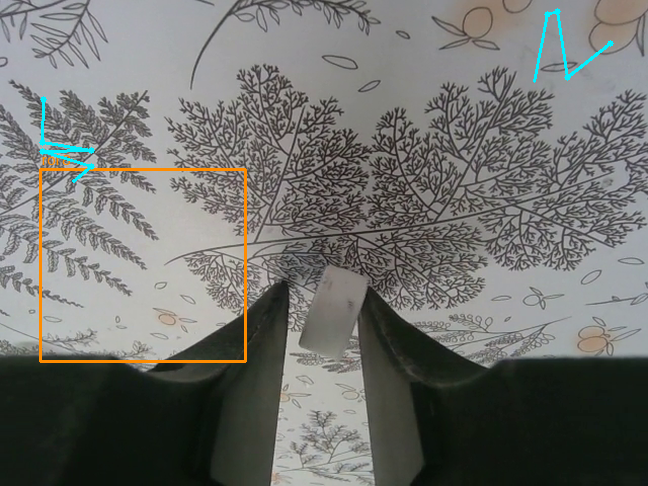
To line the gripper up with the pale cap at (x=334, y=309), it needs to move 0.5 cm to the right.
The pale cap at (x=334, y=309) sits 13.2 cm from the camera.
